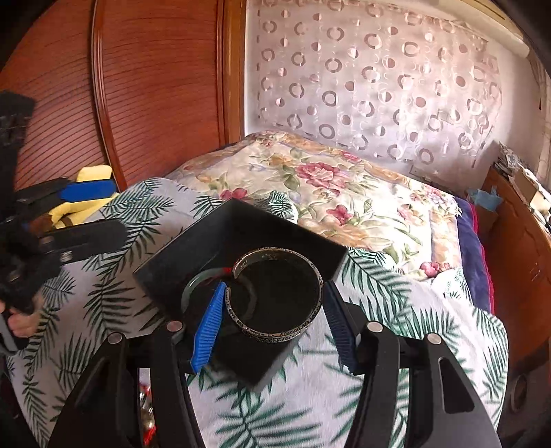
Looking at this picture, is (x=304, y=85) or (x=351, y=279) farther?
(x=304, y=85)

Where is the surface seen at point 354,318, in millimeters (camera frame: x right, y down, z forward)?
(34, 37, 81)

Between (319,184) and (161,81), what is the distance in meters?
0.87

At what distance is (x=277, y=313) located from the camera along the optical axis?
13.2 cm

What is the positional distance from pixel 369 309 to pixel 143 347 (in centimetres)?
19.0

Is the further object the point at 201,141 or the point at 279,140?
the point at 279,140

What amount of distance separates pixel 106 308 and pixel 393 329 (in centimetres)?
29.9

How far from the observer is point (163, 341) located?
2.54 inches

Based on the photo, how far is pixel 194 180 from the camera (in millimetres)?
783

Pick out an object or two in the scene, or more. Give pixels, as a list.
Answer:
- silver cuff (276, 331)

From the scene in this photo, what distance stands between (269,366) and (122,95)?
0.97m

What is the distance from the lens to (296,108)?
1.75 meters

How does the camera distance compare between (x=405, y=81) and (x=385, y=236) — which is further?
(x=405, y=81)

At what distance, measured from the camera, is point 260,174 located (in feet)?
3.02

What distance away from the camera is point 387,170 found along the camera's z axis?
106.4 cm

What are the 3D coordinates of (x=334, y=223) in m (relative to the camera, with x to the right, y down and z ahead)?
(0.202, -0.031, 0.702)

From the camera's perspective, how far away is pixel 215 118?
108.3cm

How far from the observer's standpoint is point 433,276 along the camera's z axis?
52.5 centimetres
